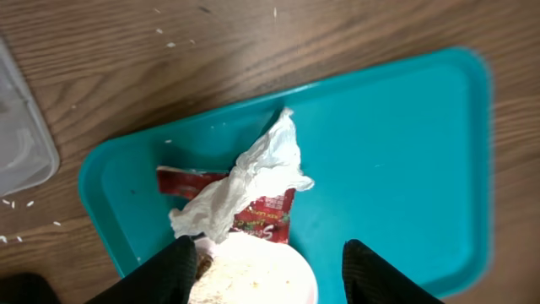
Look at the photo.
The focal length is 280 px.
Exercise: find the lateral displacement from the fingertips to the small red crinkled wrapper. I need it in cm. left by 0.8 cm
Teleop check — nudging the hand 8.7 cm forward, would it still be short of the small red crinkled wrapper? yes
